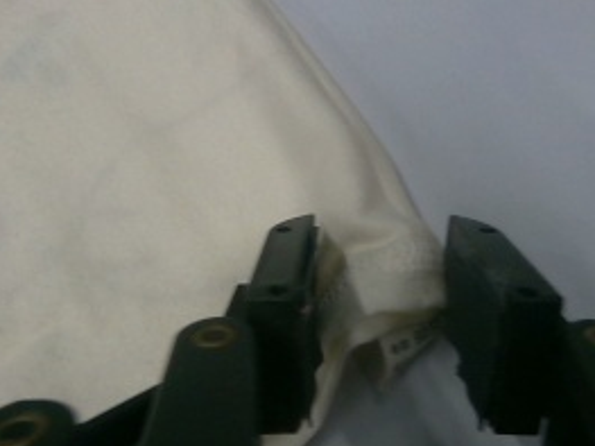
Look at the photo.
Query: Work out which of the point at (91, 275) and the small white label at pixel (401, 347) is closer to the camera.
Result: The small white label at pixel (401, 347), it seems.
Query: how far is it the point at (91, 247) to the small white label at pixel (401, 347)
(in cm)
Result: Looks like 7.8 cm.
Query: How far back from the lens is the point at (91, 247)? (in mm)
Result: Estimated at 122 mm.
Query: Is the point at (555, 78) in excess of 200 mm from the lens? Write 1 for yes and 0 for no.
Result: 0
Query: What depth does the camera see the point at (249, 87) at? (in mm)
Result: It's 136 mm away.
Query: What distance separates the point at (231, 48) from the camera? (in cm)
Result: The point at (231, 48) sits about 14.3 cm away.
